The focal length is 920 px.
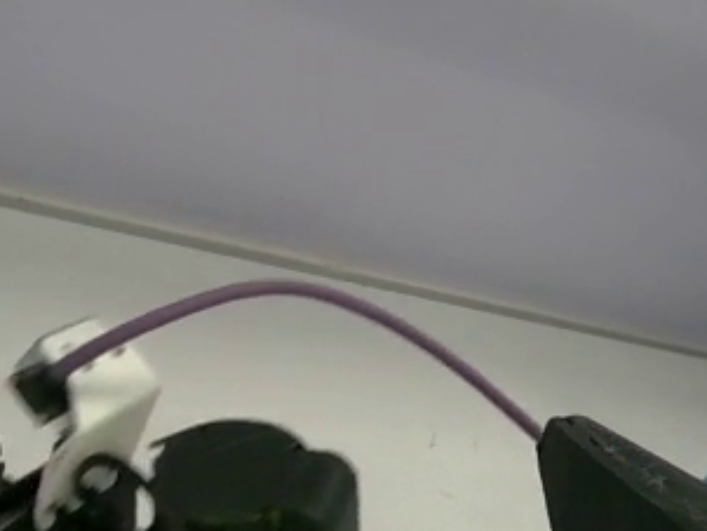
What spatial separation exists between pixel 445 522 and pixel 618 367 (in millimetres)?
365

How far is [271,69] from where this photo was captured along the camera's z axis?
751 millimetres

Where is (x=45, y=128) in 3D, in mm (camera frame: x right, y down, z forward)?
(-248, -110, 736)

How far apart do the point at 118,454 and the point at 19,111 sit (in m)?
0.43

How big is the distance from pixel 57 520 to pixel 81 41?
441 millimetres

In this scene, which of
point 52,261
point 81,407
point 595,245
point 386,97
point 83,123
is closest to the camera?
point 81,407

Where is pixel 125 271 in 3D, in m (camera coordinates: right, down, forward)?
(-0.182, 0.005, 0.725)

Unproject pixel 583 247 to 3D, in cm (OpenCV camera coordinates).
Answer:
(23.3, -1.7, 95.1)

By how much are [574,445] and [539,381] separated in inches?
29.30

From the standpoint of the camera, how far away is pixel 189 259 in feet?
2.54

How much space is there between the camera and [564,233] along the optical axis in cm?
93.3

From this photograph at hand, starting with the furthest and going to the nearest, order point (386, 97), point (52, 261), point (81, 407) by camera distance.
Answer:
point (386, 97) > point (52, 261) > point (81, 407)

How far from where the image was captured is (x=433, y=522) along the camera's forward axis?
0.65 m

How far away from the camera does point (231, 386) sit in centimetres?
67.3

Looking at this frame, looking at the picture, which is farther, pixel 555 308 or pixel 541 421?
pixel 555 308

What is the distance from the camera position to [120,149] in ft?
2.50

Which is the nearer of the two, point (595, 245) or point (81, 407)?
point (81, 407)

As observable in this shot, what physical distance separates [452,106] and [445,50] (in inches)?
2.14

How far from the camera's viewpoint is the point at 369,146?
2.687 ft

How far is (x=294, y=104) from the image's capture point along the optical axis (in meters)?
0.78

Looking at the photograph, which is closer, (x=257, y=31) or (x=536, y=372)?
(x=257, y=31)

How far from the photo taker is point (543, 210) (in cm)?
91.0
